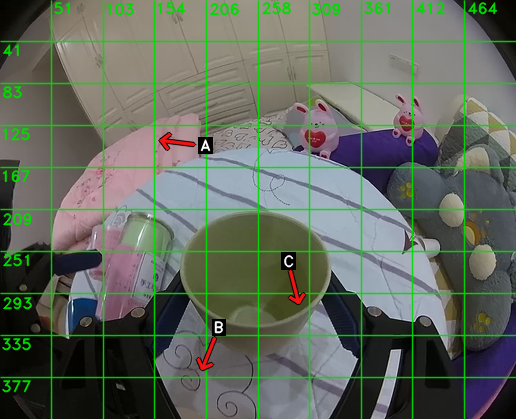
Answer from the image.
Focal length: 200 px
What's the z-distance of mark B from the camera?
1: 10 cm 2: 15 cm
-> 2
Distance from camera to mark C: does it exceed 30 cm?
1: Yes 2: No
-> 2
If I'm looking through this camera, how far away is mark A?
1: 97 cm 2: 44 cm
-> 1
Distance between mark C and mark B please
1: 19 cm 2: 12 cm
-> 2
